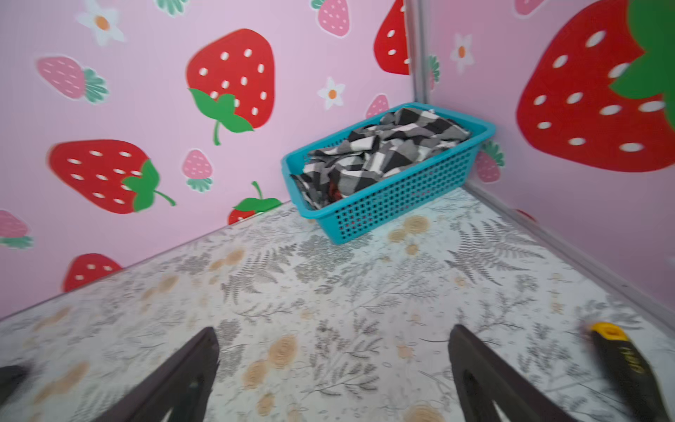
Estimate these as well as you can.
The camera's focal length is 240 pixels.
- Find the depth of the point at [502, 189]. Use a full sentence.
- The depth of the point at [502, 189] is 17.3 in.
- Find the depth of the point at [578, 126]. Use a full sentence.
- The depth of the point at [578, 126] is 11.5 in.
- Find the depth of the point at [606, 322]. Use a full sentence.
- The depth of the point at [606, 322] is 9.6 in.
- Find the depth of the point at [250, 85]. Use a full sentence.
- The depth of the point at [250, 85] is 19.4 in.
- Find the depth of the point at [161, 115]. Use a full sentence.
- The depth of the point at [161, 115] is 19.2 in.
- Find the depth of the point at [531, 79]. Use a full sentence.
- The depth of the point at [531, 79] is 13.0 in.
